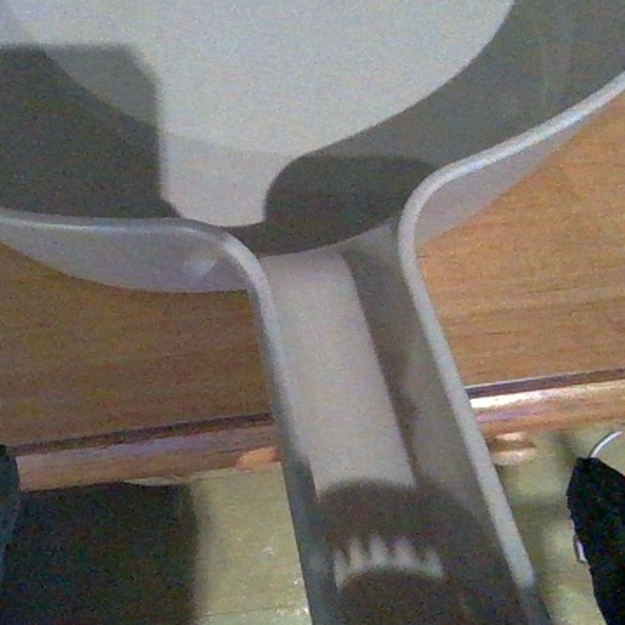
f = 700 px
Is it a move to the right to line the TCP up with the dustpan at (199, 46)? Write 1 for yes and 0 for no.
0
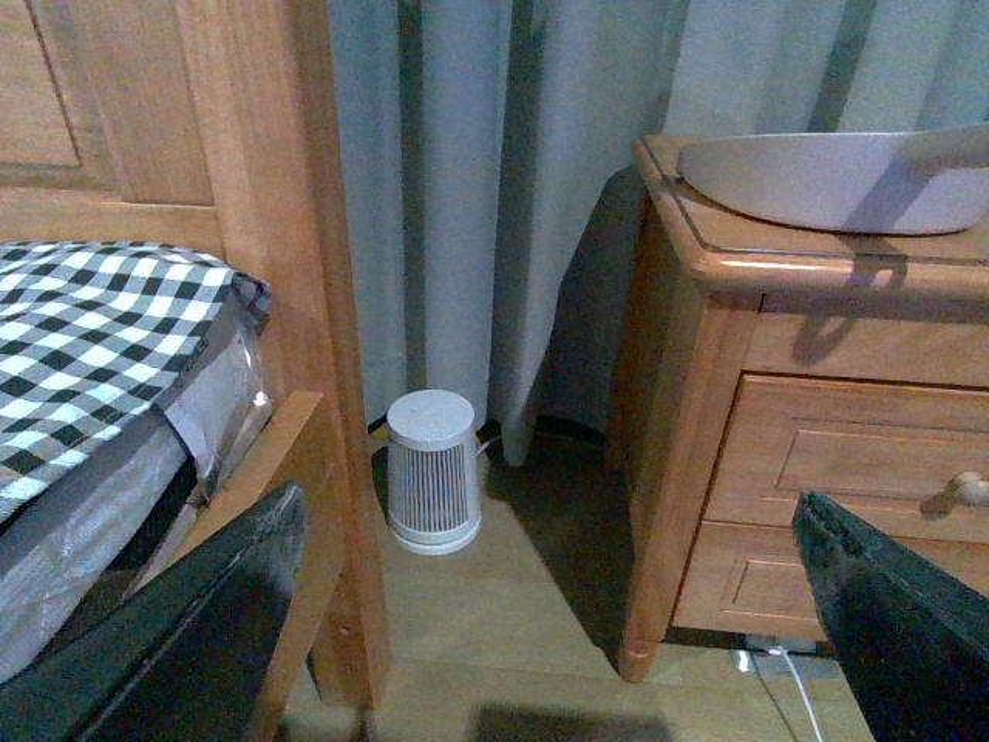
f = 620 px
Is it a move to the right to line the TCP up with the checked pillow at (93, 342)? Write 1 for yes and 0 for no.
0
